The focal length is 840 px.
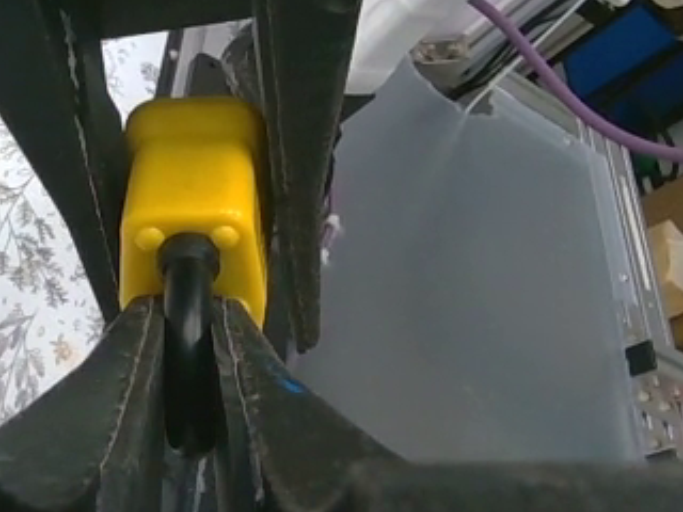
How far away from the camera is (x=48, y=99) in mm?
135

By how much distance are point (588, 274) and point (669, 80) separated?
70.22 inches

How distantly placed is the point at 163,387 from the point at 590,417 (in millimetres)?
696

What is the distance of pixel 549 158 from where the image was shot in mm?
933

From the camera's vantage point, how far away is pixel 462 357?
27.25 inches

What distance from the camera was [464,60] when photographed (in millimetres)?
857

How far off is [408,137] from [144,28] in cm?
61.1

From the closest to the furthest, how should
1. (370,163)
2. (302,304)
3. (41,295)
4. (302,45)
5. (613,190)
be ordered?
(302,45) → (302,304) → (41,295) → (370,163) → (613,190)

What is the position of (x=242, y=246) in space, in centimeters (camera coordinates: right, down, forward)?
(-1.7, -0.2, 14.2)

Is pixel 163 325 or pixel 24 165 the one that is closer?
pixel 163 325

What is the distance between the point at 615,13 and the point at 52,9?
3.929ft

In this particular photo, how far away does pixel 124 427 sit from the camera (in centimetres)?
8.5

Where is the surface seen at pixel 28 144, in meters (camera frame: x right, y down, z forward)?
(-0.054, -0.019, 0.139)

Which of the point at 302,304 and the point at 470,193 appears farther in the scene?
the point at 470,193

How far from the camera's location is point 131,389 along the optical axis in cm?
9.7

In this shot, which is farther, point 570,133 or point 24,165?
point 570,133

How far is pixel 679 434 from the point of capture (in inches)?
32.77

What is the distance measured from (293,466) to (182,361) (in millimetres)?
52

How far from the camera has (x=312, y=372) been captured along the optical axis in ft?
1.908

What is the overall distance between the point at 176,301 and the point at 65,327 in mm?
367

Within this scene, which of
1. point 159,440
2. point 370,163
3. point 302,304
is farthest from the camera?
point 370,163

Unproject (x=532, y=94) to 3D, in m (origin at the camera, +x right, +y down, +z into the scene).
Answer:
(0.210, -0.181, 0.978)

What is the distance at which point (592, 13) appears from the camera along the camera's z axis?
113.5cm
